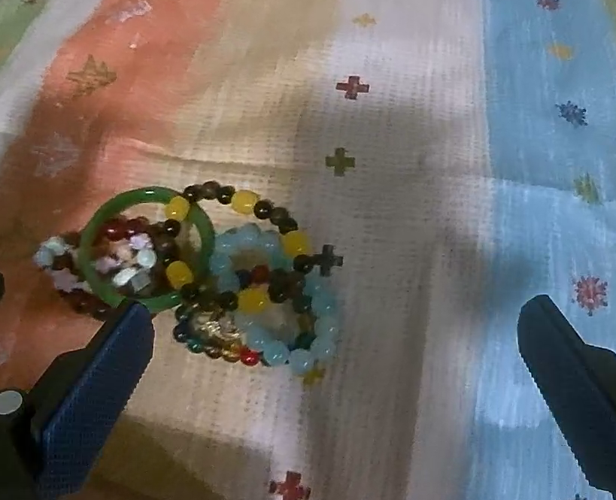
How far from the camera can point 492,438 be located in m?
0.189

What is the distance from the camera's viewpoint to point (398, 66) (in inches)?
10.61

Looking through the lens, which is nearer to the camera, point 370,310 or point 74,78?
point 370,310

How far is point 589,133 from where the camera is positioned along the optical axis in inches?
9.34

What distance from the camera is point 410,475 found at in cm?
18.8

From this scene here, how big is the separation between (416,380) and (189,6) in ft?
0.986

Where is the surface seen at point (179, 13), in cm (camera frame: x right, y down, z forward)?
(-10.1, -17.4, 30.7)

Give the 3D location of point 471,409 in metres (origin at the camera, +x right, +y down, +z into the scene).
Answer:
(0.073, 0.076, 0.195)

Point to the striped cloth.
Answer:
(532, 140)

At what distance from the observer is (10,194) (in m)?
0.260

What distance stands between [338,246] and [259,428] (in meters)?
0.098

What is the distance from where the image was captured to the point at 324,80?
271 mm

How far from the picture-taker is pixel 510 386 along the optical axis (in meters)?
0.196

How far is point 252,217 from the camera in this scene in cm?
24.5

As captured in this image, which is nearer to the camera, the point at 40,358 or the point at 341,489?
the point at 341,489

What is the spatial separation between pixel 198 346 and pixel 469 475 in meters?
0.141

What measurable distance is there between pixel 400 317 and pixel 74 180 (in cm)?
20.8

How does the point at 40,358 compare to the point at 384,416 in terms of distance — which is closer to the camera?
the point at 384,416

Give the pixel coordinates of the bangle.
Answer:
[206, 234]
